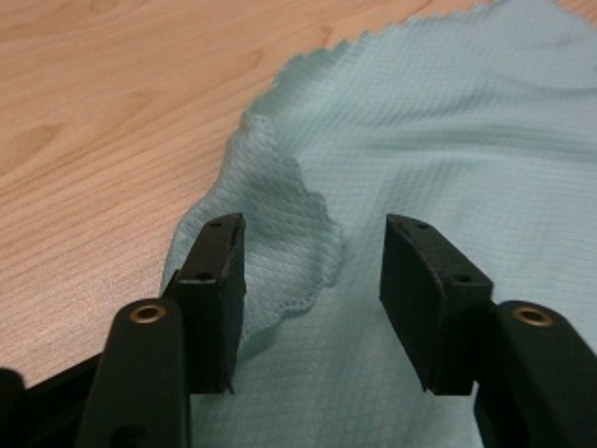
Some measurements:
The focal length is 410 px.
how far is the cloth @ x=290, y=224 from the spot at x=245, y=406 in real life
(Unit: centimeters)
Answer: 4.8 centimetres
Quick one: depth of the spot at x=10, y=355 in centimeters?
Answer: 10.5 centimetres
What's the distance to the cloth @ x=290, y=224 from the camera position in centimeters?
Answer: 11.4 centimetres
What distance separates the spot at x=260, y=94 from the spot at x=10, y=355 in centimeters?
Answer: 11.8 centimetres
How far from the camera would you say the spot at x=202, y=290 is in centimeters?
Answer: 7.0 centimetres
